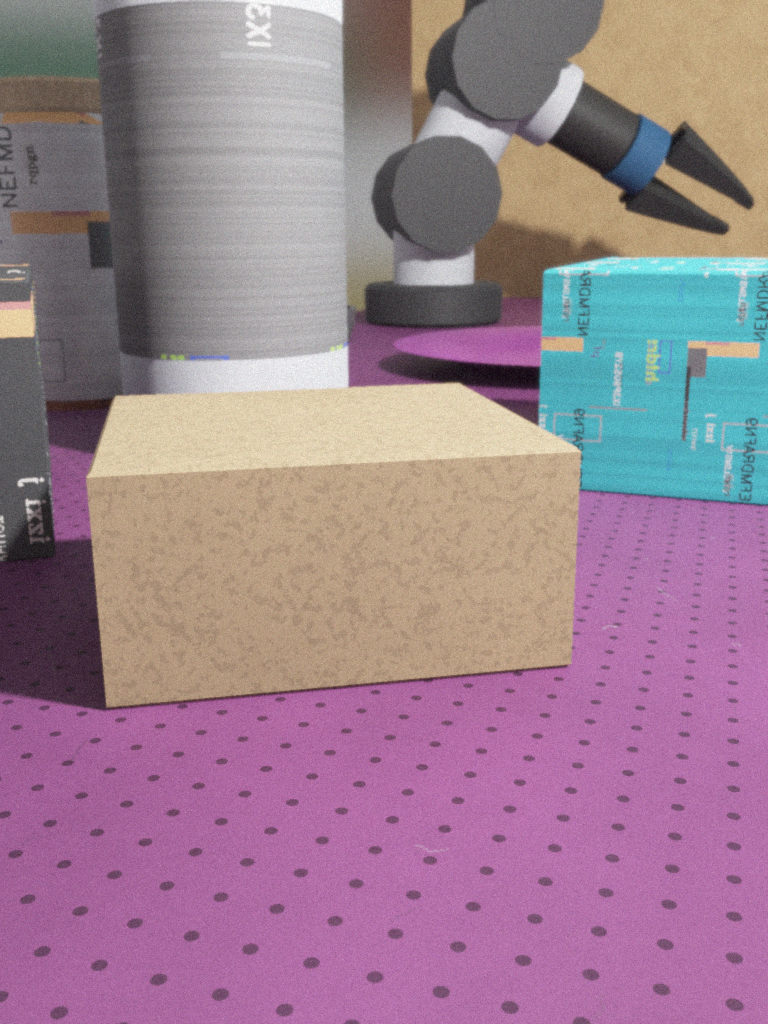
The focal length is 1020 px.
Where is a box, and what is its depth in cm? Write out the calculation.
Location: (327, 541)
Endpoints: (93, 554), (577, 511)
Size in the image = √((577 − 93)² + (554 − 511)²) = 486 px
Physical size ≈ 9.0 cm
Distance = focal length × physical size / size in the image = 1020 × 9.0 / 486 = 18.9 cm
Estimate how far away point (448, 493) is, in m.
0.189
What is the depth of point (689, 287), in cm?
31.0
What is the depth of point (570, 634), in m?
0.202
